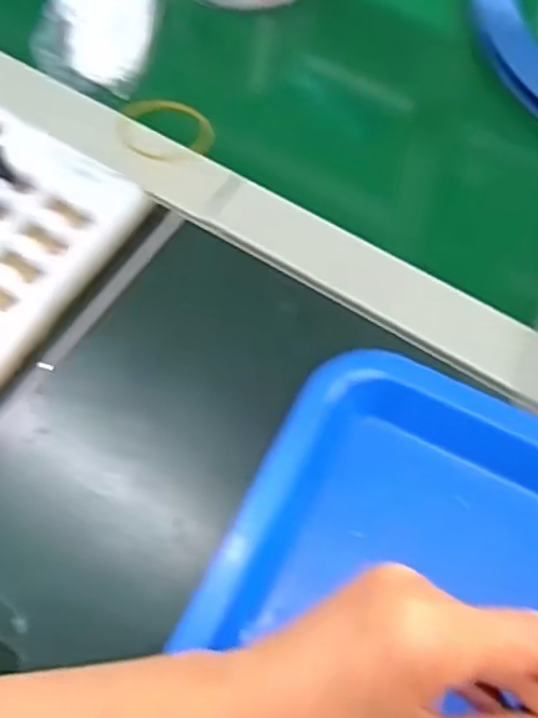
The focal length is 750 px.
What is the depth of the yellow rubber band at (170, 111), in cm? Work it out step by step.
Opposite edges: (119, 131), (214, 131)
Actual size ≈ 6.1 cm
Apparent size = 214 - 119 = 95 px
Depth = focal length × actual size / apparent size = 750 × 6.1 / 95 = 48.2 cm
